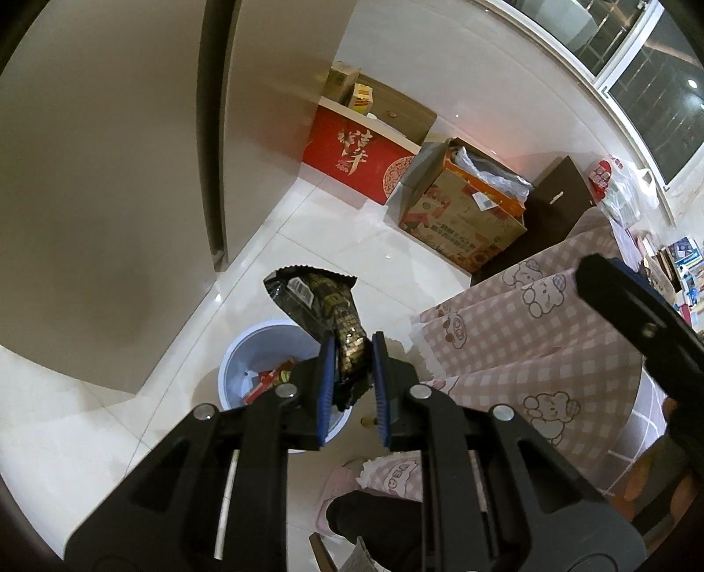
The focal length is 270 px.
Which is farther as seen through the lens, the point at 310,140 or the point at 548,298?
the point at 310,140

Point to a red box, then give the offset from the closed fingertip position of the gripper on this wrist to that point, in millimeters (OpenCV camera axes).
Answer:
(352,154), offset (-8, -478, 826)

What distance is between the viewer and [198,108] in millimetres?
302

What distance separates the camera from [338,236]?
947 mm

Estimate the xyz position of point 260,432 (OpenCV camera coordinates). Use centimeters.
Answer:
(-2.5, 4.3, 6.1)

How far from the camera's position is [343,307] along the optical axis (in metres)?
0.134

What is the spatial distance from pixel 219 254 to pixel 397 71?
36.04 inches

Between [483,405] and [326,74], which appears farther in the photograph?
[326,74]

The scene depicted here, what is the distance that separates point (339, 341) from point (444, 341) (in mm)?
330

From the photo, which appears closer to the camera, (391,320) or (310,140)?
(391,320)

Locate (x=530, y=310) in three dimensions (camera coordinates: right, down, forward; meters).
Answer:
(0.214, 0.046, 0.279)

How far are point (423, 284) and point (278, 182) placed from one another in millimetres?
612

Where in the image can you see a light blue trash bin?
(247, 365)

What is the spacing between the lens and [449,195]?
0.867 meters

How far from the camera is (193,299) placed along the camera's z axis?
0.601 m

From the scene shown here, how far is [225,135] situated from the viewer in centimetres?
37.6

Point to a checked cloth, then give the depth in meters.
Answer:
(528, 343), 0.279 meters

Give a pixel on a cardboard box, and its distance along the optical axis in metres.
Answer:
(462, 219), 0.917 metres

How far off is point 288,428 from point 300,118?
75.4 cm

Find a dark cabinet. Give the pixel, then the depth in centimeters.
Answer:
[559, 193], 72.6 centimeters

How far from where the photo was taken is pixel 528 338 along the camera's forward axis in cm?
28.0

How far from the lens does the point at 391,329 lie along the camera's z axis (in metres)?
0.843

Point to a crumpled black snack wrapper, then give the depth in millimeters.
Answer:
(320, 299), 140 millimeters
